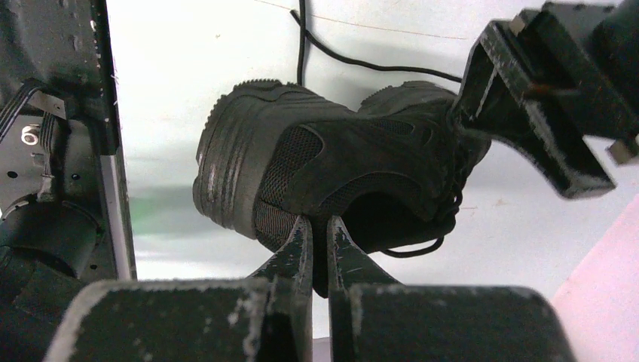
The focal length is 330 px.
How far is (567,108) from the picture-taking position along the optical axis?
15.0cm

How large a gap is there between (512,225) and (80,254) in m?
0.508

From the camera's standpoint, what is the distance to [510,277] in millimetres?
545

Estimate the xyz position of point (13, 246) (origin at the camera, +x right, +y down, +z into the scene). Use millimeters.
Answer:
(-198, 41, 205)

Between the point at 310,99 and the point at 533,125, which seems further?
the point at 310,99

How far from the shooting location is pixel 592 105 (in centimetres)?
13.9

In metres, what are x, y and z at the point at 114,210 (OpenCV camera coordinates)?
(-0.190, 0.027, 0.294)

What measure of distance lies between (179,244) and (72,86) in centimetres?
17.2

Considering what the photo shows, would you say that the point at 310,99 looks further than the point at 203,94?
No

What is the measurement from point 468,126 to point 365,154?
0.089 meters

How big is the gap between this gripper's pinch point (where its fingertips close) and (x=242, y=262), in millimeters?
251

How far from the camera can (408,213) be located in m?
0.193

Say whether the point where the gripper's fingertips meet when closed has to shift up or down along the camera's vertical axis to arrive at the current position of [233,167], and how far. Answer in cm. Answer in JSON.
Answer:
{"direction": "up", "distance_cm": 2.5}

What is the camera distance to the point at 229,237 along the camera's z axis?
0.346 m

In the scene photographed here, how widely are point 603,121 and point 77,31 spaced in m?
0.304

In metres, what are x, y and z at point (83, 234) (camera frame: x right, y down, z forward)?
(-0.191, 0.043, 0.256)

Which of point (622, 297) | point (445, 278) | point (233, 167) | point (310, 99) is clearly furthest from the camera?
point (622, 297)

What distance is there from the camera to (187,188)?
30.2cm

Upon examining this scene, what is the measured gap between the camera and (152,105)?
0.837ft

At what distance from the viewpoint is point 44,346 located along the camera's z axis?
0.178m

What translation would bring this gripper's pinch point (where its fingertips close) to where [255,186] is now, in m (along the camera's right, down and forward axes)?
(-0.030, -0.015, 0.000)

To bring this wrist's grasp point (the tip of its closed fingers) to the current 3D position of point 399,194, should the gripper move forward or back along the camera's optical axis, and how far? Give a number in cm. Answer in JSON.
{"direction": "forward", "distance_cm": 2.7}

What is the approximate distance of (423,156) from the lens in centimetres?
19.5

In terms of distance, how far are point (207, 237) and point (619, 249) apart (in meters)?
0.652

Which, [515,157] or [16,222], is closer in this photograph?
[16,222]

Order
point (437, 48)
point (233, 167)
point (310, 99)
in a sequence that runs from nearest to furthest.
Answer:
point (233, 167) → point (310, 99) → point (437, 48)

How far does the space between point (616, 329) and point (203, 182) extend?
2.355ft
